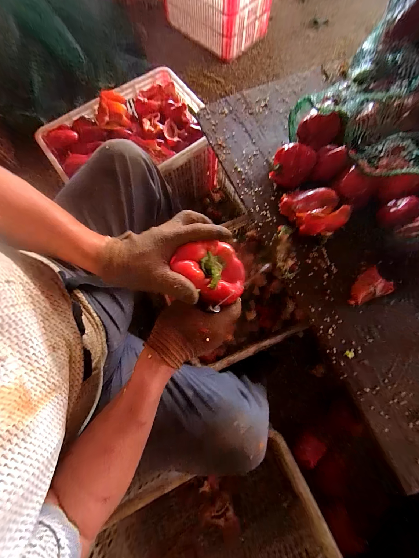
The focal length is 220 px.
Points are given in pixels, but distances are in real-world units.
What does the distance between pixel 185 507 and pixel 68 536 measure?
0.73 m

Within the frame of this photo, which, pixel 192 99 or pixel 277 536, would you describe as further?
pixel 192 99

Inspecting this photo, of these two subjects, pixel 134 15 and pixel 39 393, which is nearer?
pixel 39 393

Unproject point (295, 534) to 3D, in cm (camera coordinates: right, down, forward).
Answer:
(23.3, 69.2, 58.4)

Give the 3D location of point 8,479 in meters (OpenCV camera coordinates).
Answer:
(-0.158, 0.157, 0.169)

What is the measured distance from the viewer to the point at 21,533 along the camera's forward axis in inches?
6.84

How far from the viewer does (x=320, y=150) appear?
0.52m

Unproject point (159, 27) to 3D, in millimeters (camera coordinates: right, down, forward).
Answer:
(-275, -1391, 1191)

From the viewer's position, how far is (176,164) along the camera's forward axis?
67.7 centimetres

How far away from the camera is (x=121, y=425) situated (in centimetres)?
26.0

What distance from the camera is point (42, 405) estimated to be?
21.4 centimetres

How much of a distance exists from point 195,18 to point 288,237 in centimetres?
133.7

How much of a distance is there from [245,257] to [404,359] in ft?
1.41

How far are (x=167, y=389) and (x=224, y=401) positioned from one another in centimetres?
9.9

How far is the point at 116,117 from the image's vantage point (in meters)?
0.71

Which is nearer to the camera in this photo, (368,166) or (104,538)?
(368,166)

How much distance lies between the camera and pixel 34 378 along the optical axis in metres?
0.21

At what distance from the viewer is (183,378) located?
0.39 metres

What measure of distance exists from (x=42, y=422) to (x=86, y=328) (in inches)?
5.73

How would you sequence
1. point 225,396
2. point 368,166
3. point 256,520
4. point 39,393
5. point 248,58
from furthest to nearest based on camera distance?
1. point 248,58
2. point 256,520
3. point 368,166
4. point 225,396
5. point 39,393

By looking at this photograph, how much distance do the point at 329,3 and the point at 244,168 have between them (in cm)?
152.3

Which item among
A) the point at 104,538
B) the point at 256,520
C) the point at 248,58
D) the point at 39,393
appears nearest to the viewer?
the point at 39,393

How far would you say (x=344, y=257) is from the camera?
0.51 m
